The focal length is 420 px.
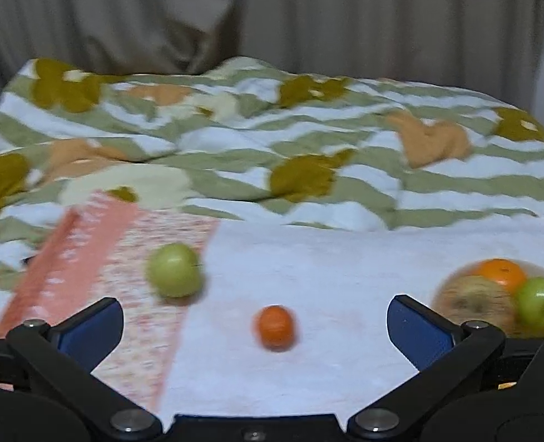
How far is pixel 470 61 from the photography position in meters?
1.387

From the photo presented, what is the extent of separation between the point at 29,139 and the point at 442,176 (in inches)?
42.05

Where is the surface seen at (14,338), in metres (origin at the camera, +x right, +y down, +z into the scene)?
(-0.063, 0.030, 0.085)

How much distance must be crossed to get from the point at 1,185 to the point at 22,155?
0.325 feet

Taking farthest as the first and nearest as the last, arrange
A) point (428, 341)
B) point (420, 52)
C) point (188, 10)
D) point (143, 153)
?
point (420, 52)
point (188, 10)
point (143, 153)
point (428, 341)

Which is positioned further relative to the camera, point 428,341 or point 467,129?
point 467,129

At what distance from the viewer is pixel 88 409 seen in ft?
0.209

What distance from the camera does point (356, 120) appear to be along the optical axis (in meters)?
1.075

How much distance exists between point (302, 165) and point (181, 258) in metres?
0.546

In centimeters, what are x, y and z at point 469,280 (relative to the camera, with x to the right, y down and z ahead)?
(16.7, 5.1, 32.3)

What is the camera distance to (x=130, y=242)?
0.481 meters

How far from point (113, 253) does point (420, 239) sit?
36.2 cm

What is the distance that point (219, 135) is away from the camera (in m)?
0.993

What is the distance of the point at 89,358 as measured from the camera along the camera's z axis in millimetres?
118

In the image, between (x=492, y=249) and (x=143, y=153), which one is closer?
(x=492, y=249)

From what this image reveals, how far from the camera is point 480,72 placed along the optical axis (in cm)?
140.0

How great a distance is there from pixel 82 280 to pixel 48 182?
0.563m

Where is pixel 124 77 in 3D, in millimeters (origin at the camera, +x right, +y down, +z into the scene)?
(-524, -511, 1360)

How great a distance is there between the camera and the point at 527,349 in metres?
0.088

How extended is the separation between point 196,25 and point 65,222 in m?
1.015

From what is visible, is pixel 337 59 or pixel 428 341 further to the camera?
pixel 337 59

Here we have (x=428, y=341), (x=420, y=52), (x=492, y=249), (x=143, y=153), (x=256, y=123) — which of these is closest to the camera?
(x=428, y=341)

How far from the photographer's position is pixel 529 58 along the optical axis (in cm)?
119.5
